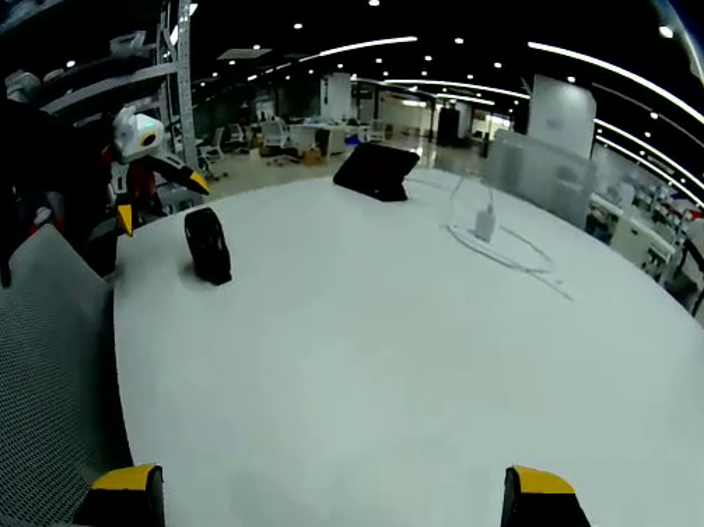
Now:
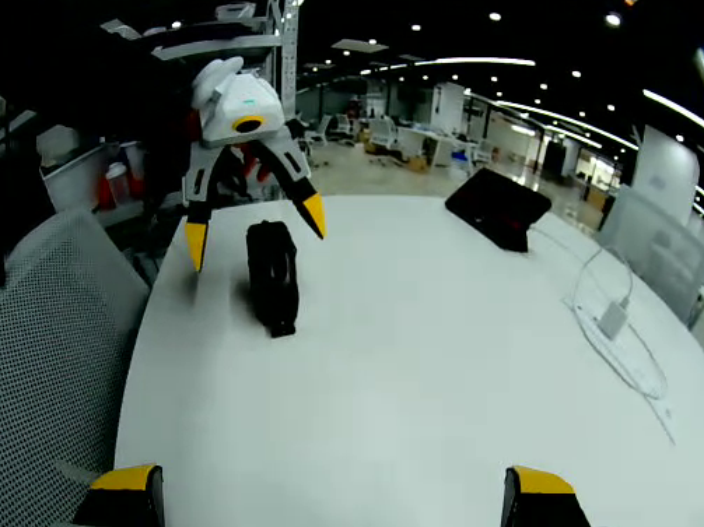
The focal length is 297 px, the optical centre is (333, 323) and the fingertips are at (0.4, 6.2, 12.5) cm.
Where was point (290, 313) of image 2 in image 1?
[226, 268]
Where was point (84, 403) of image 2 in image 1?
[78, 386]
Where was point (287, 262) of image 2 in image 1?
[218, 230]
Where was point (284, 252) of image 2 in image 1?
[214, 224]
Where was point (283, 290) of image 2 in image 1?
[218, 253]
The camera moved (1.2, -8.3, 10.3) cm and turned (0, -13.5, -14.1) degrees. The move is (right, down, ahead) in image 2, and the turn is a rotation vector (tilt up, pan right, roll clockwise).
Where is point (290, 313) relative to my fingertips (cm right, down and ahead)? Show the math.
In image 1: (226, 268)
Lens distortion: too large to triangulate
Estimated depth ≈ 28.1 cm
Right of the camera = (x − centre x) × depth / focal length = (290 − 333) × 28.1 / 297 = -4.1 cm
Down from the camera = (y − centre y) × depth / focal length = (313 − 323) × 28.1 / 297 = -0.9 cm
From the fingertips = (right, down, depth) − fingertips = (-4.1, -0.9, 28.1) − (0.4, 6.2, 12.5) = (-4.5, -7.1, 15.6) cm
Between the fingers? no
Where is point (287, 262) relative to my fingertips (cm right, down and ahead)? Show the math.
In image 1: (218, 230)
Lens distortion: too large to triangulate
Estimated depth ≈ 28.4 cm
Right of the camera ≈ -4.5 cm
Down from the camera ≈ -6.0 cm
From the fingertips = (right, down, depth) − fingertips = (-4.5, -6.0, 28.4) − (0.4, 6.2, 12.5) = (-4.9, -12.2, 15.9) cm
Between the fingers? no
